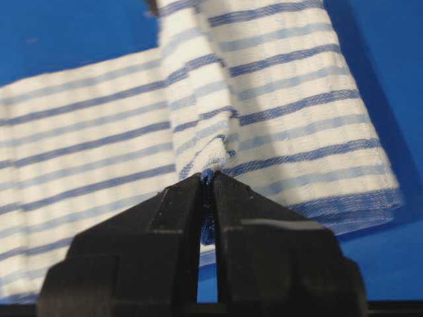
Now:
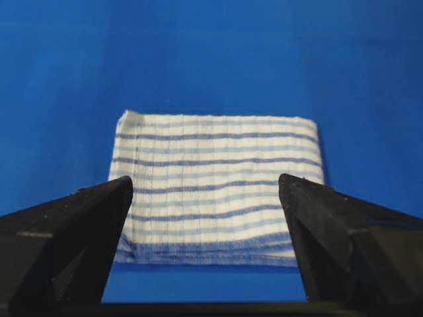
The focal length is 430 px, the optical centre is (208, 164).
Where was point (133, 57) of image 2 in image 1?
out of view
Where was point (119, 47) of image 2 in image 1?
out of view
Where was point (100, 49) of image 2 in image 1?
out of view
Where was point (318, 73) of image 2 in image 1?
out of view
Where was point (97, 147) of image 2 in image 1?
out of view
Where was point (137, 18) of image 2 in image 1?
out of view
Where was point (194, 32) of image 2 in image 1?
out of view
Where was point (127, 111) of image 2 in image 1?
out of view
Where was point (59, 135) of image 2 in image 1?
out of view
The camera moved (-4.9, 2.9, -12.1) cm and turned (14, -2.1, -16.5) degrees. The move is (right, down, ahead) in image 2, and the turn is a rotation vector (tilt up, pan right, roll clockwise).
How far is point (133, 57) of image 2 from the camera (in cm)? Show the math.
Match in image 1: out of view, so can't triangulate
Estimated depth ~ 46.7 cm
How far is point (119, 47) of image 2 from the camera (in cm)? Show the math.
Match in image 1: out of view, so can't triangulate
Estimated depth ~ 47.7 cm
